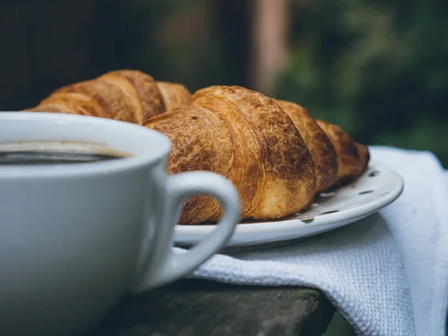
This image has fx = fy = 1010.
[request] If I'm looking through this camera, how far away is the white ceramic plate? Roughly is fine.
[reply] ~48 centimetres.
[request] The spot at pixel (248, 233) is how far from the camera? Roughly is fine.
[reply] ~46 centimetres.
[request] Compute the depth of the spot at pixel (112, 293) in camera coordinates. Roughly is fine.
[reply] ~39 centimetres.
[request] Give me the direct distance from the white ceramic plate at (315, 217) to the coffee cup handle at (203, 249). Roughly is fine.
[reply] ~9 centimetres.
[request] How much distance separates the camera from the coffee cup handle? Roughly is fine.
[reply] ~41 centimetres.
